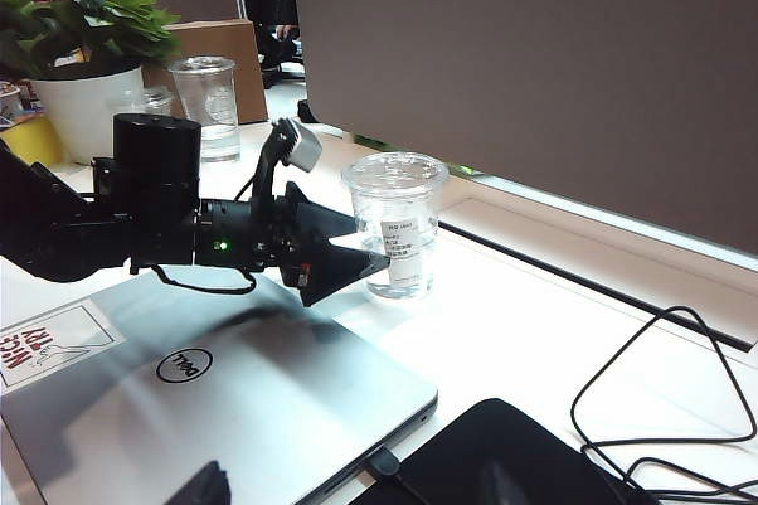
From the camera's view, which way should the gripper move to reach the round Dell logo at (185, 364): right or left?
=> Left.
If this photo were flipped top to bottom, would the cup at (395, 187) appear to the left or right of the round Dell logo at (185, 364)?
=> Right.
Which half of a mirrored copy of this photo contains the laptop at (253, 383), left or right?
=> Right.
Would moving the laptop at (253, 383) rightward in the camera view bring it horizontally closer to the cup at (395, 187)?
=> Yes.
